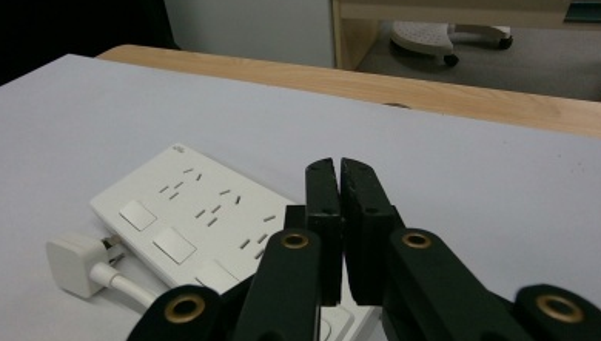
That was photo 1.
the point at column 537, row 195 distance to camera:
234 millimeters
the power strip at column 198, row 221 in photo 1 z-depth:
223 millimeters
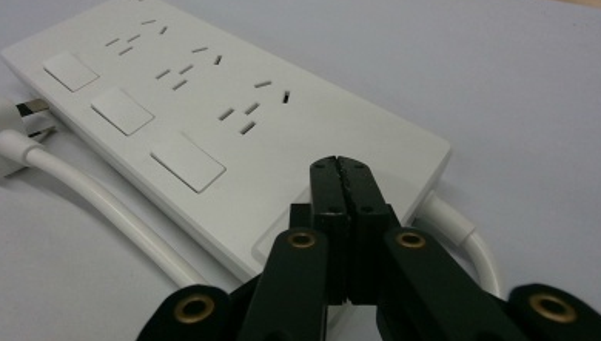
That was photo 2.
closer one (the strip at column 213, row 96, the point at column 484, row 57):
The strip at column 213, row 96
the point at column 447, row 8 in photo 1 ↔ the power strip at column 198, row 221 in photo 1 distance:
1269 millimeters
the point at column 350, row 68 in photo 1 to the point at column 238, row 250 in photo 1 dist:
1502 millimeters
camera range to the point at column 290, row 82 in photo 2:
150 millimeters
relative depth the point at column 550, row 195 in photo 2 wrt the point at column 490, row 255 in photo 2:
23 millimeters
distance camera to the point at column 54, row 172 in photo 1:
326 millimeters
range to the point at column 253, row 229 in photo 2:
109 millimeters
